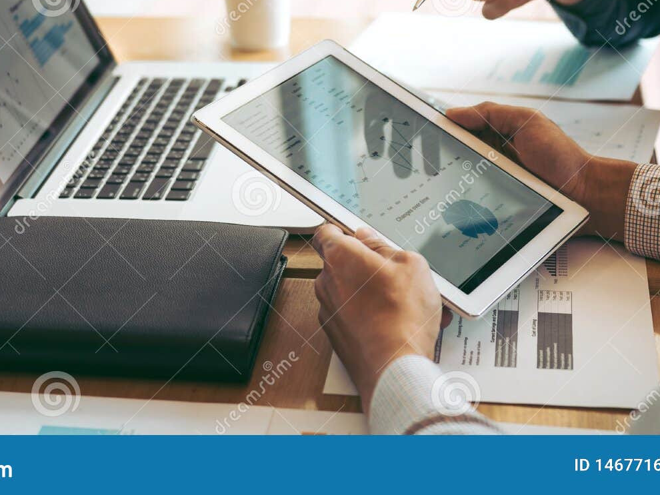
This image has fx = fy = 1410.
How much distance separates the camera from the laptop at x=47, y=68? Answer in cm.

113.4 cm

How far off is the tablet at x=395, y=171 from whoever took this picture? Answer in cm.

98.0 cm

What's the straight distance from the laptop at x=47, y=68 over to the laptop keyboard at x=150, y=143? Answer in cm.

10.6 cm

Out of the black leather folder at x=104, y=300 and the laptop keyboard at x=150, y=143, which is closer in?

the black leather folder

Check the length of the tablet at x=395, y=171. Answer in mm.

244 mm

